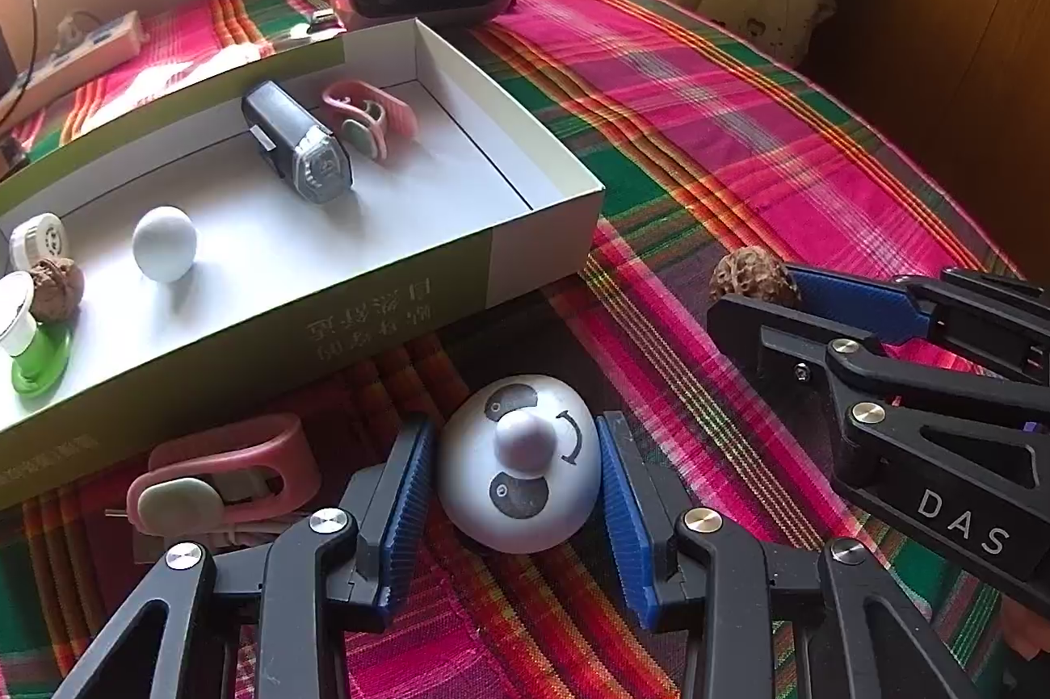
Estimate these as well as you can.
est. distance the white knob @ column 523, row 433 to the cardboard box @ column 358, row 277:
5 centimetres
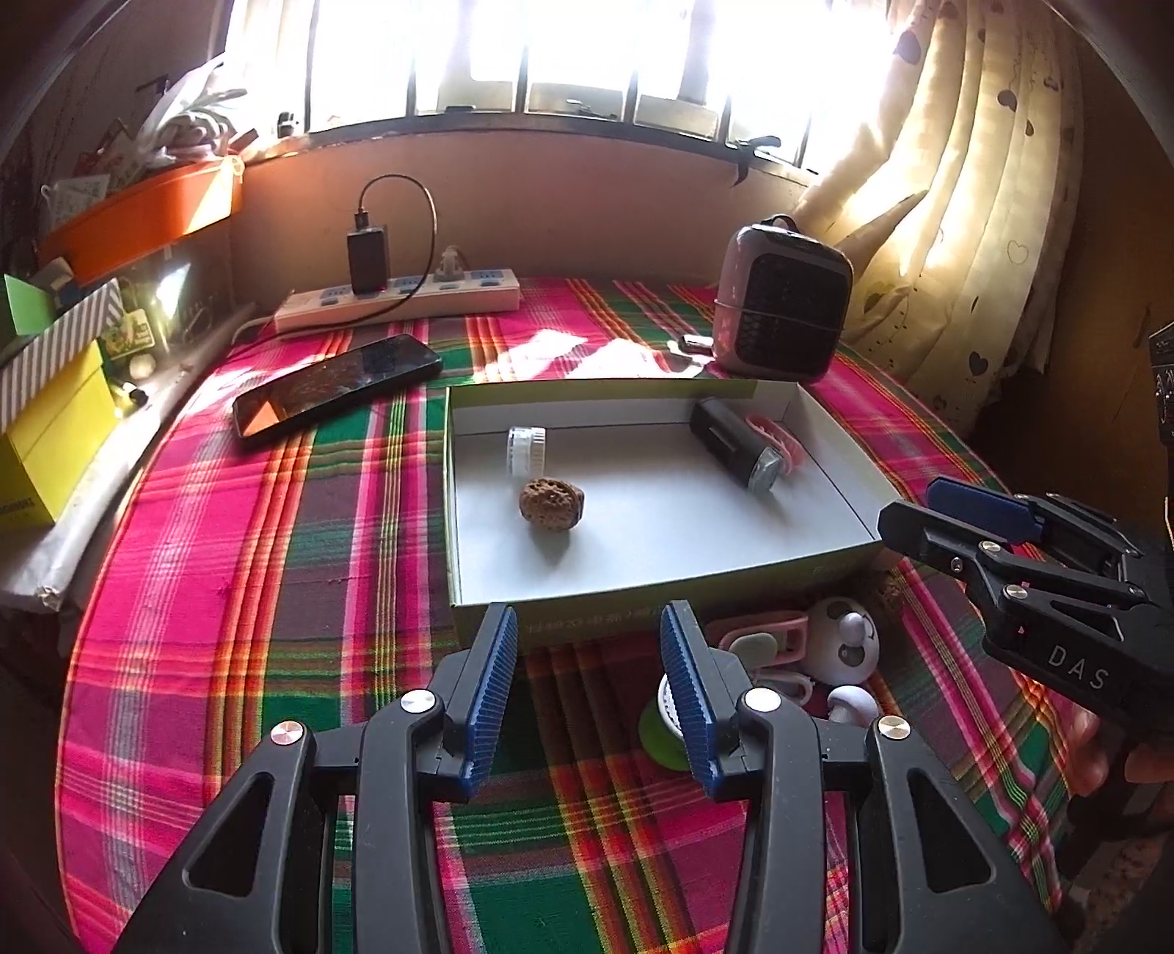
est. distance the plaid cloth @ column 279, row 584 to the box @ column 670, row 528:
20 centimetres
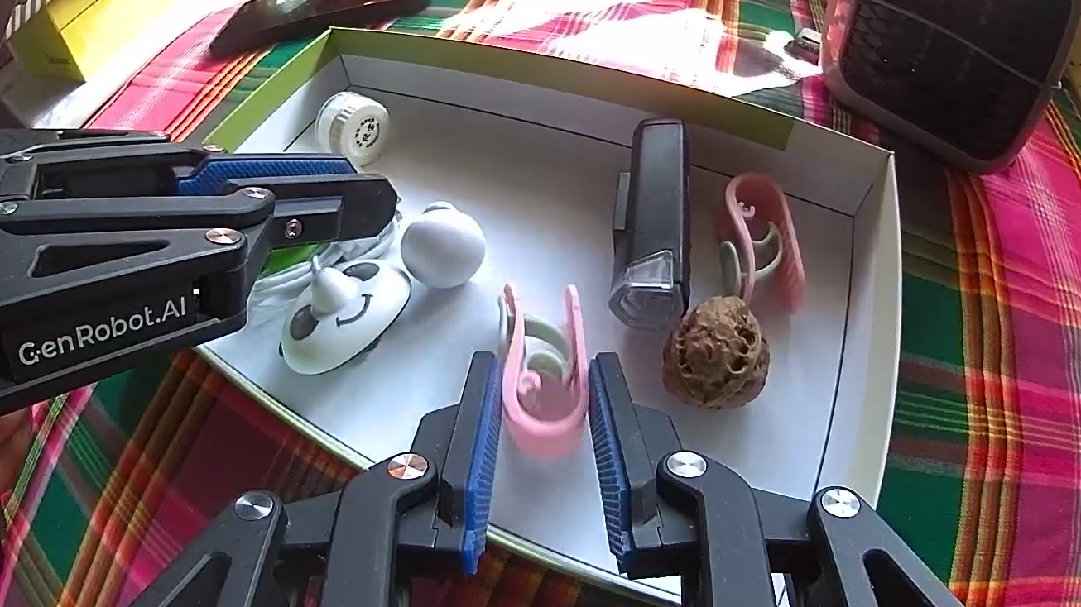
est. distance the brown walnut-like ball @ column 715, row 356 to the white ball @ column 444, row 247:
8 centimetres
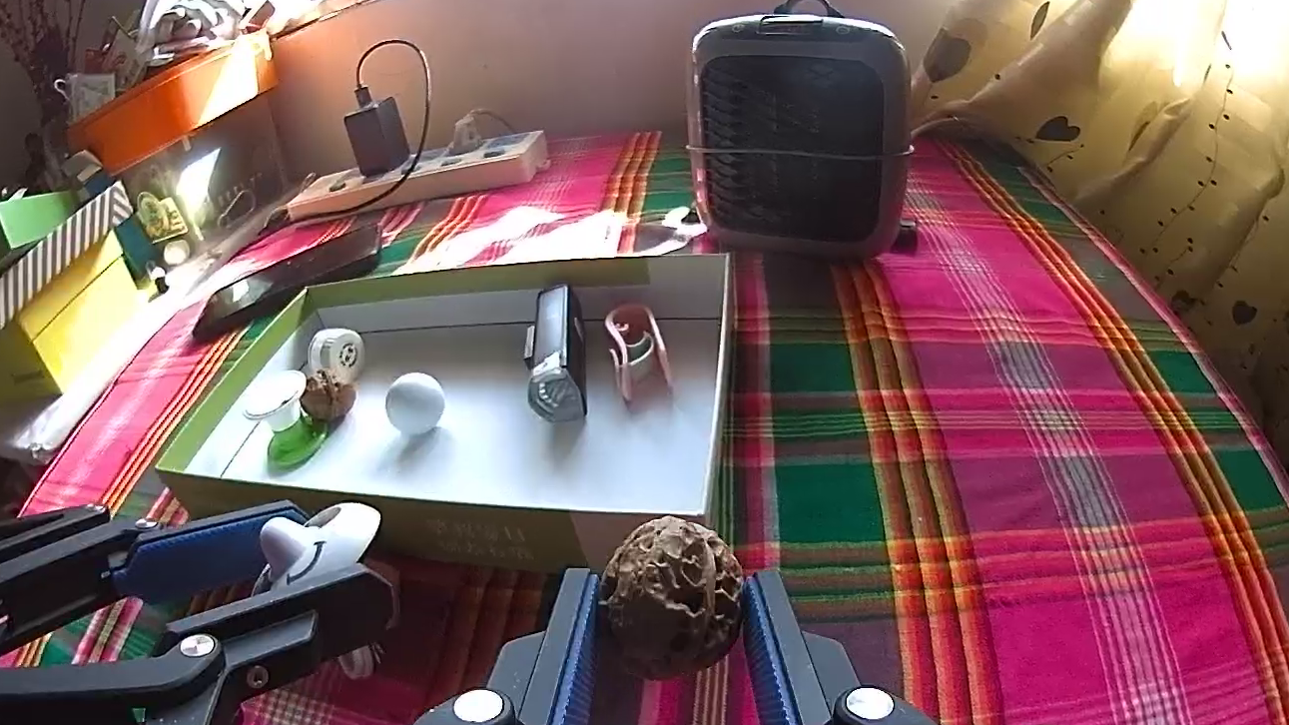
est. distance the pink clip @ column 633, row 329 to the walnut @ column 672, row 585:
18 centimetres
